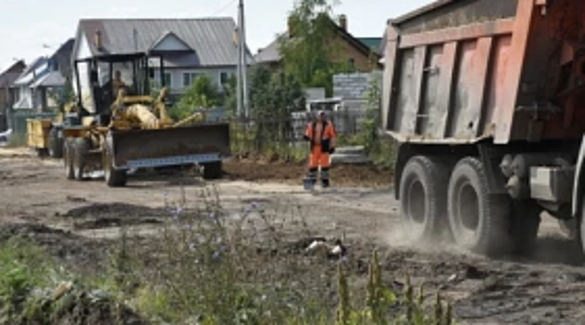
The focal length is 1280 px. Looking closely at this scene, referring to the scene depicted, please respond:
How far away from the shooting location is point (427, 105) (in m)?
13.5

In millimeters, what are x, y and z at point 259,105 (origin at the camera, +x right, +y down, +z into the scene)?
(-1035, -1801, 40736)

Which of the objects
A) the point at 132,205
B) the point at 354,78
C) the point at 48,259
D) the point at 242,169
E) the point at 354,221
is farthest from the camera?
the point at 354,78

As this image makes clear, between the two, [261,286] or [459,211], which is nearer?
[261,286]

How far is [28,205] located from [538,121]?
42.6 ft

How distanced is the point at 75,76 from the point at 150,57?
222 centimetres

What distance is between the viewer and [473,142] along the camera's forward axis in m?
12.3

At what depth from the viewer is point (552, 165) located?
1124cm

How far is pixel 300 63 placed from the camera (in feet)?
186

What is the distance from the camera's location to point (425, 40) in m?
13.6

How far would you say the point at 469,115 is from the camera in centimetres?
1235

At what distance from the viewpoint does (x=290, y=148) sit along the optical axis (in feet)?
106

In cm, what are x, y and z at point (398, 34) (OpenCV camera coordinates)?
(121, -146, 1459)

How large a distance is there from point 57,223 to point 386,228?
208 inches

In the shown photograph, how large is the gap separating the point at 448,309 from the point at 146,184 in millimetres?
20571

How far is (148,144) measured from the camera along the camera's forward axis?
25.8 metres

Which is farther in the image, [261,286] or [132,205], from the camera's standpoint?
[132,205]

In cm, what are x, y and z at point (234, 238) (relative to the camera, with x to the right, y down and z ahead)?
(-37, 49, 826)

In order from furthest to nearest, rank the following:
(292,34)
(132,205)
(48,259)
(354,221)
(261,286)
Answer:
(292,34) > (132,205) > (354,221) > (48,259) > (261,286)

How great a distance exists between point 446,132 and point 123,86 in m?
17.0

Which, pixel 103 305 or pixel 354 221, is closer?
pixel 103 305

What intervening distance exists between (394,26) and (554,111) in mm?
3854

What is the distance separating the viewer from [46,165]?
125 feet
